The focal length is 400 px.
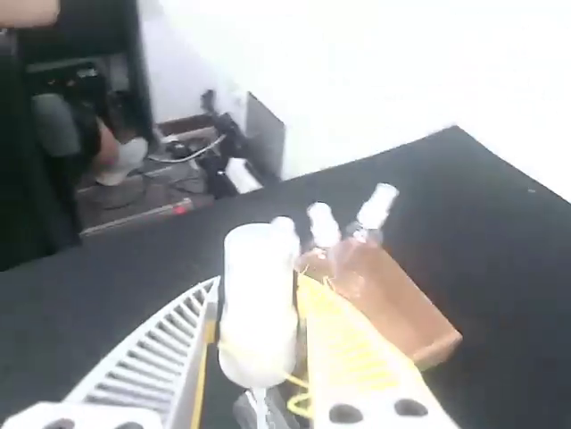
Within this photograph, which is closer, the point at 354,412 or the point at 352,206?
the point at 354,412

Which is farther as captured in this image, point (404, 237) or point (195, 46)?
point (195, 46)

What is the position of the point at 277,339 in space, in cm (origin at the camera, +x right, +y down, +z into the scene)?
(0.2, 3.8, 12.1)

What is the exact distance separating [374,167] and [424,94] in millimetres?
238

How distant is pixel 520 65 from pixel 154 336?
0.670m

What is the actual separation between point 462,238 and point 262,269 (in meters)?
0.501

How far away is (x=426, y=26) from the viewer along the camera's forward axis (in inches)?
28.12

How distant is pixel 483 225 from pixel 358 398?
0.554m

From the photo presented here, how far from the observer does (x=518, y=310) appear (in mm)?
467

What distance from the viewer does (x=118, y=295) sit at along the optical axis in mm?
456

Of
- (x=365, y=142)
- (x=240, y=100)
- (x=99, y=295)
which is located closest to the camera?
(x=99, y=295)

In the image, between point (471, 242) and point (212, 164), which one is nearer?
point (471, 242)

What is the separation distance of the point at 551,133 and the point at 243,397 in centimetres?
55.0

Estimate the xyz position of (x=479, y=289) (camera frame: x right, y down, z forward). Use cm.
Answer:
(24.6, 9.4, 48.6)

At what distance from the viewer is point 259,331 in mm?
120

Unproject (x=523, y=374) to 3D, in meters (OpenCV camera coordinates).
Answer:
(0.255, 0.167, 0.414)

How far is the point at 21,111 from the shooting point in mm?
642

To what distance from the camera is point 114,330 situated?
42.7 centimetres

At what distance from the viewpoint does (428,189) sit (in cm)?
60.7

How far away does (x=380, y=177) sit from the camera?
0.622 metres

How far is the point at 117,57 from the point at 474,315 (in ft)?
5.320

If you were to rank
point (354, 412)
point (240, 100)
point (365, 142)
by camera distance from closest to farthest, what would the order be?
point (354, 412), point (365, 142), point (240, 100)

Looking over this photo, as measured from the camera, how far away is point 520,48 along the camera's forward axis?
582 millimetres
